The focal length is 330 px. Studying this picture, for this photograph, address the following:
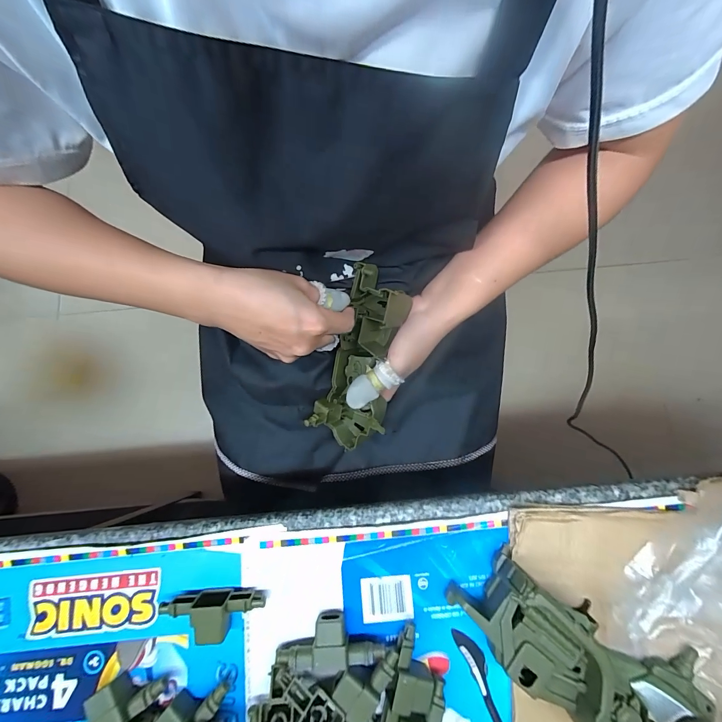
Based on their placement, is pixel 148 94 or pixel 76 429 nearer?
pixel 148 94

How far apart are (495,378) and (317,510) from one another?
26.2 cm

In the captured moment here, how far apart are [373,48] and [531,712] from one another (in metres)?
0.395

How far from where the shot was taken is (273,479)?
1.290 ft

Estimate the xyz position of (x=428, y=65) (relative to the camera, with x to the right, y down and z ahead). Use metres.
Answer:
(0.034, -0.150, 0.167)

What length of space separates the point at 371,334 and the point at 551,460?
0.787m

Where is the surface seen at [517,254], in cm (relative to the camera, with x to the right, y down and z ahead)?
(13.5, -9.2, 28.4)

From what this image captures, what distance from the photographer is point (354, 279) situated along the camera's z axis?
11.98 inches

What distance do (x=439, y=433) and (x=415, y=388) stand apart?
58 mm

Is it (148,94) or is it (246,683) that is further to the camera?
(246,683)

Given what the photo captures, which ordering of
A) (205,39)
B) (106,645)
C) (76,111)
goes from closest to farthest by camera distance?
(205,39), (76,111), (106,645)

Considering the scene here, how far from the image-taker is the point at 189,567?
232 mm

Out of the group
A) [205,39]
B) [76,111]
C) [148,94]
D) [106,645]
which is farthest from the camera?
[106,645]

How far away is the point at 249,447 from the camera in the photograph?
39.2 centimetres

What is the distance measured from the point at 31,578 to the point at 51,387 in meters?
1.108

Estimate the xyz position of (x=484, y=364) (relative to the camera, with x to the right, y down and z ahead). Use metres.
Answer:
(0.143, 0.004, 0.381)

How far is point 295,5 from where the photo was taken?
0.479 ft

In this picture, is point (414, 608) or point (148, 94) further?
point (414, 608)

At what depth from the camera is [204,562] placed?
23.2 cm

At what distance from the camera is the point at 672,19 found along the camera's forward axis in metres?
0.176

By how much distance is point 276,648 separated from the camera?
0.221 m

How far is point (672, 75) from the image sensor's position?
205mm

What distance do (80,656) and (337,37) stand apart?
1.308 ft
